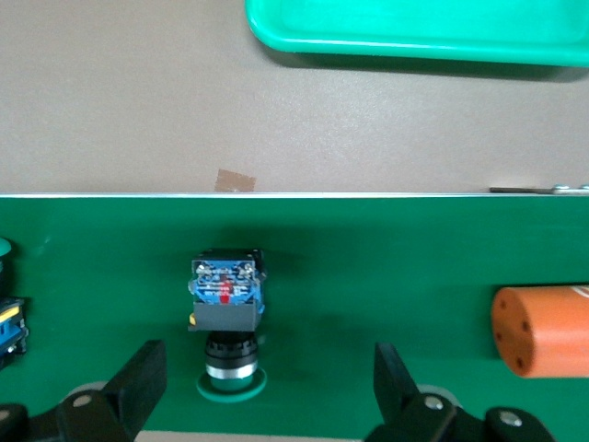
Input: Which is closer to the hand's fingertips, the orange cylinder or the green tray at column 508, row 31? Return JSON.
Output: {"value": "orange cylinder"}
